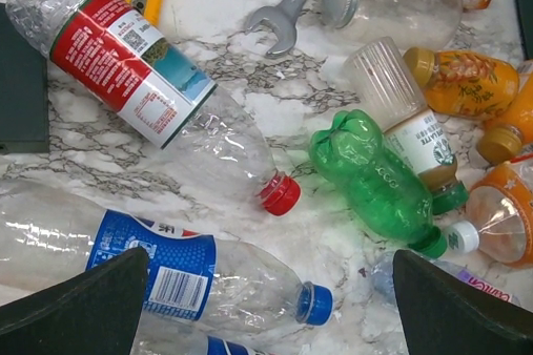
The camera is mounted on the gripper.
The blue cap at pixel (316,300) is located 16.3 cm from the end effector's fingertips.
Laterally, the blue-capped bottle at pixel (40,233) lies away from the gripper tips by 13.1 cm left.
Measured against the claw, the green bottle at pixel (380,186) lies right.
The remaining forward travel before the fingers are even with the blue-capped bottle at pixel (40,233) is 5.3 cm.
The camera sees the green bottle at pixel (380,186) at a depth of 33.4 cm.
